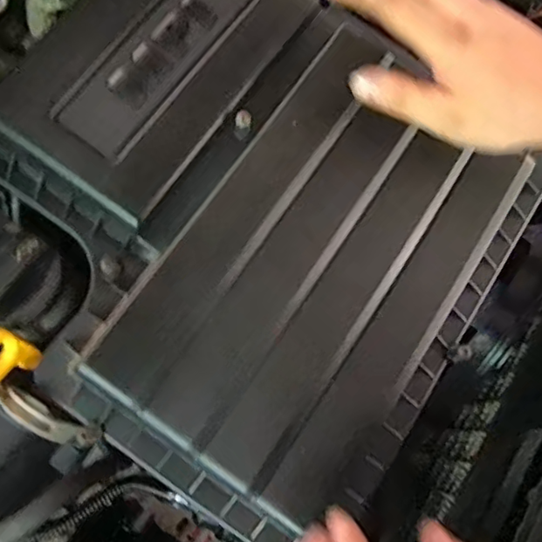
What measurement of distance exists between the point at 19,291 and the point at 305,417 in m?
0.198

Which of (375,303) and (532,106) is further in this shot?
(375,303)

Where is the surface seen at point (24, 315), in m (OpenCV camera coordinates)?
(-0.153, 0.027, 0.341)

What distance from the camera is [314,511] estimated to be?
34.4 cm

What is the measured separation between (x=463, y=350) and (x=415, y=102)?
16.4cm

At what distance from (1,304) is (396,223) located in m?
0.278

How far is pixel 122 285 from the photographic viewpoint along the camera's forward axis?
13.87 inches

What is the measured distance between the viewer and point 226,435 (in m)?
0.339

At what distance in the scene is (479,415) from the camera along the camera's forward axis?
0.543m

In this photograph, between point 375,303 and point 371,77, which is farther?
point 375,303

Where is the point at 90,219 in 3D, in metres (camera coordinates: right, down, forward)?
(-0.121, -0.035, 0.362)

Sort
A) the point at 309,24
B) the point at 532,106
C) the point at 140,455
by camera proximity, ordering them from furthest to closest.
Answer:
the point at 309,24, the point at 140,455, the point at 532,106

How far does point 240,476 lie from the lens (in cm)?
33.7

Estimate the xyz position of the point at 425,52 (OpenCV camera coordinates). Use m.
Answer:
(0.092, -0.130, 0.317)

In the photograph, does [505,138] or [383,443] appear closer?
[505,138]

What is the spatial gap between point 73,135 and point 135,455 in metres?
0.202

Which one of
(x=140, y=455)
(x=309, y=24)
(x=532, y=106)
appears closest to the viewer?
(x=532, y=106)

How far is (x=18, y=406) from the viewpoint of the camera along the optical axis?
334 millimetres

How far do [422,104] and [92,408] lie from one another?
275 millimetres

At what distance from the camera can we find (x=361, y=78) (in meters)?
0.330

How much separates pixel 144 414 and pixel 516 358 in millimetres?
379

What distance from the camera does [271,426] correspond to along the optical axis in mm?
350

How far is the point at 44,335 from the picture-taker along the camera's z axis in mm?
379
